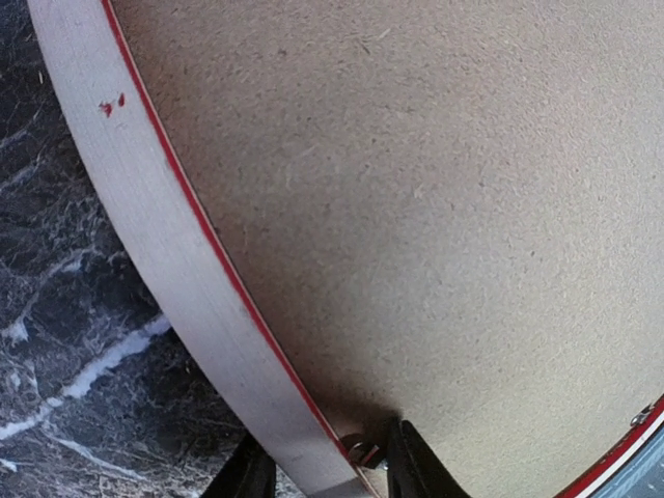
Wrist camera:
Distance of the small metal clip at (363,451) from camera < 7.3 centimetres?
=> No
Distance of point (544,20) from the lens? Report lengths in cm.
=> Point (544,20) sits about 7.1 centimetres away.
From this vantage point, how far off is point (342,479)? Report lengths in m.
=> Point (342,479) sits about 0.083 metres away.
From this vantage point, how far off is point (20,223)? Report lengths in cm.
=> Point (20,223) sits about 7.0 centimetres away.
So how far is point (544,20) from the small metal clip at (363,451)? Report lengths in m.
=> My estimate is 0.136 metres.
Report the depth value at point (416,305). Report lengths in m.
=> About 0.085 metres.
